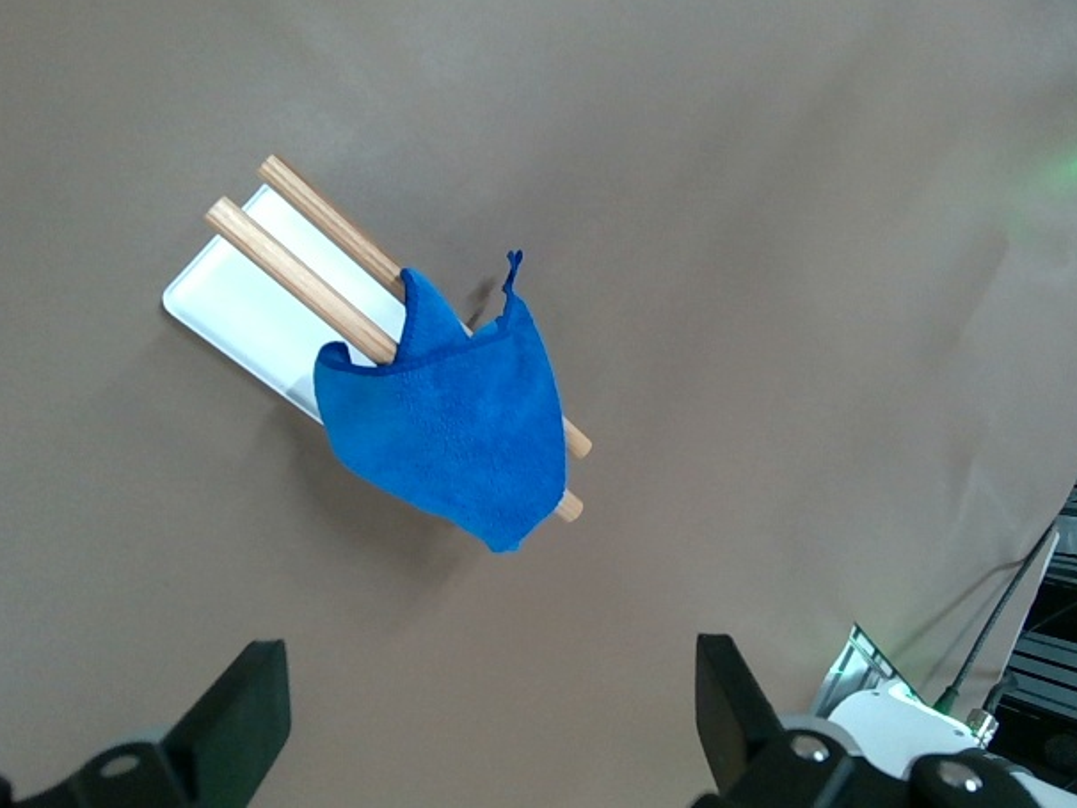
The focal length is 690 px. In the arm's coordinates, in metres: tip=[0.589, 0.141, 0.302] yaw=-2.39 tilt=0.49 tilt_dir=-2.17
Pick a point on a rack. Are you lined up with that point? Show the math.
Rack: pixel (230, 304)
Where the gripper would land: (302, 497)
Error right in the picture: about -0.041 m
Error up in the picture: about 0.120 m
Picture right, in the arm's axes = (cos(yaw), sin(yaw)) = (cos(-2.39), sin(-2.39)) = (-0.731, -0.683)
Picture up, in the arm's axes = (-sin(yaw), cos(yaw)) = (0.683, -0.731)
Move = error right * picture right + error up * picture up = -0.041 * (-0.731, -0.683) + 0.120 * (0.683, -0.731) = (0.112, -0.060) m
Goal = tip + move = (0.589, 0.141) + (0.112, -0.060) = (0.701, 0.081) m
Distance to move = sqrt(0.112^2 + (-0.060)^2) = 0.127 m
Lined up (within 0.02 m)? 0.127 >= 0.02, so no
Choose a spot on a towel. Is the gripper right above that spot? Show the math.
Towel: pixel (454, 421)
Where the gripper would land: (302, 497)
Error right in the picture: about 0.051 m
Error up in the picture: about 0.050 m
Picture right, in the arm's axes = (cos(yaw), sin(yaw)) = (cos(-2.39), sin(-2.39)) = (-0.731, -0.683)
Picture up, in the arm's axes = (-sin(yaw), cos(yaw)) = (0.683, -0.731)
Move = error right * picture right + error up * picture up = 0.051 * (-0.731, -0.683) + 0.050 * (0.683, -0.731) = (-0.003, -0.071) m
Goal = tip + move = (0.589, 0.141) + (-0.003, -0.071) = (0.586, 0.070) m
Distance to move = sqrt((-0.003)^2 + (-0.071)^2) = 0.071 m
Lined up (within 0.02 m)? 0.071 >= 0.02, so no
